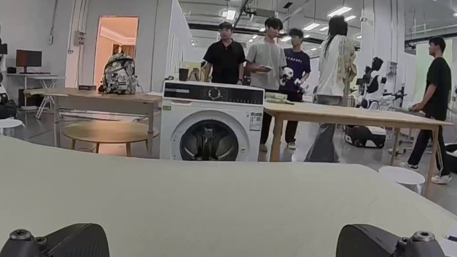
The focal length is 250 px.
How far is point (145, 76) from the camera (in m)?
6.18
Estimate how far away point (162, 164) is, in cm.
85.8
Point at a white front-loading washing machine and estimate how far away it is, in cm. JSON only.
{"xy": [208, 121], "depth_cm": 143.4}
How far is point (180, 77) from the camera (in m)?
1.85
